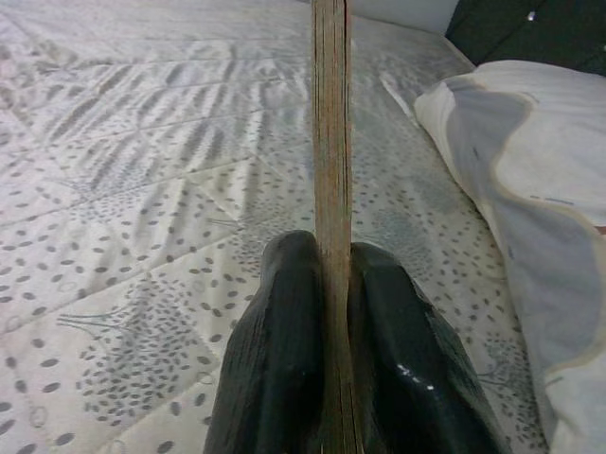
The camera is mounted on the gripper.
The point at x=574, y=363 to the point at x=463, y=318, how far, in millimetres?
Best guess: 97 mm.

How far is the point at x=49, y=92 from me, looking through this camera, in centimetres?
That's 48.1 cm.

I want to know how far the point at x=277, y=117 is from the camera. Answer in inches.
About 22.5 in.

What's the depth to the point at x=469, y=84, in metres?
Approximately 0.556 m.

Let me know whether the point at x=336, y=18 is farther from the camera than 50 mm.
Yes.

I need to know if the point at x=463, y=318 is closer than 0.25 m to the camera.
No.

